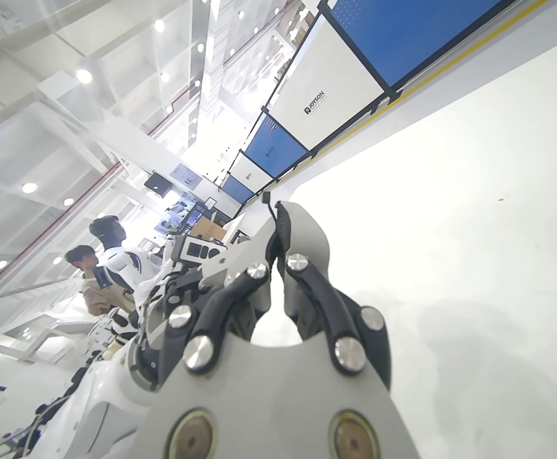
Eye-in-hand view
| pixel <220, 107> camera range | 6.06 metres |
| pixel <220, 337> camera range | 0.06 metres |
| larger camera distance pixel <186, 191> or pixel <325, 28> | pixel <186, 191> |
